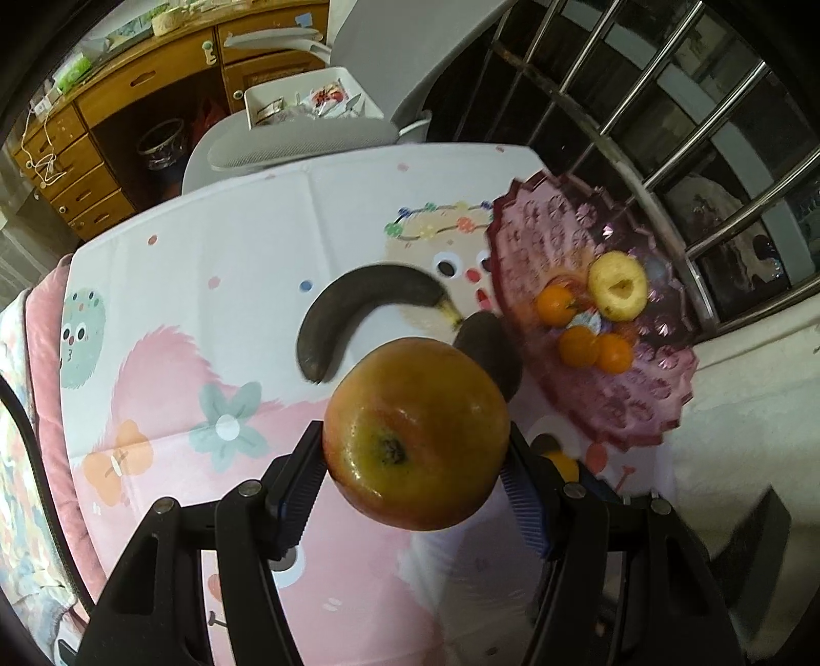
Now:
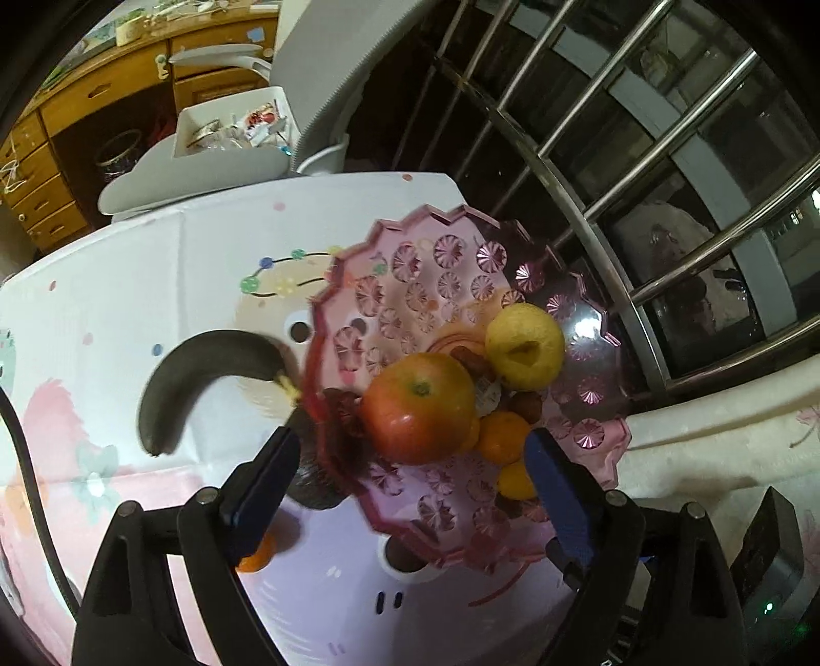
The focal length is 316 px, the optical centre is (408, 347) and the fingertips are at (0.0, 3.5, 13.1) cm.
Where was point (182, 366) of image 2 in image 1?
[353, 292]
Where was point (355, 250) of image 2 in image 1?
[505, 201]
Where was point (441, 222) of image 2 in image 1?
[552, 185]
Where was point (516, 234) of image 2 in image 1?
[602, 198]
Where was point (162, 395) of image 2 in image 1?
[332, 319]
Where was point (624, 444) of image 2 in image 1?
[693, 366]
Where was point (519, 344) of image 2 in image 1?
[618, 281]
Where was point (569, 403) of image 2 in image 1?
[648, 335]
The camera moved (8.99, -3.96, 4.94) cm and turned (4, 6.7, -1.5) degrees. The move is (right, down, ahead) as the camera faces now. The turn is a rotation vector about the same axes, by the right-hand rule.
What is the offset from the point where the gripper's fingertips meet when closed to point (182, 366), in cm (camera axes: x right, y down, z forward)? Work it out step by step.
Same point in image 1: (353, 292)
Lens distortion: too large to triangulate
Estimated depth: about 17.9 cm
Right of the camera: about -15.7 cm
Down from the camera: about 1.3 cm
From the fingertips = (right, down, depth) - fingertips = (-15.7, 1.3, 17.9) - (0.0, 3.5, 13.1) = (-15.7, -2.2, 4.8) cm
Between the fingers? no
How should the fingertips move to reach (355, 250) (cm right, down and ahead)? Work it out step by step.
Same point in image 1: (505, 201)
Lens distortion: too large to triangulate
Estimated depth: about 20.0 cm
Right of the camera: about -3.5 cm
Down from the camera: about -6.4 cm
From the fingertips = (right, down, depth) - fingertips = (-3.5, -6.4, 20.0) - (0.0, 3.5, 13.1) = (-3.5, -9.9, 6.9) cm
Between the fingers? no
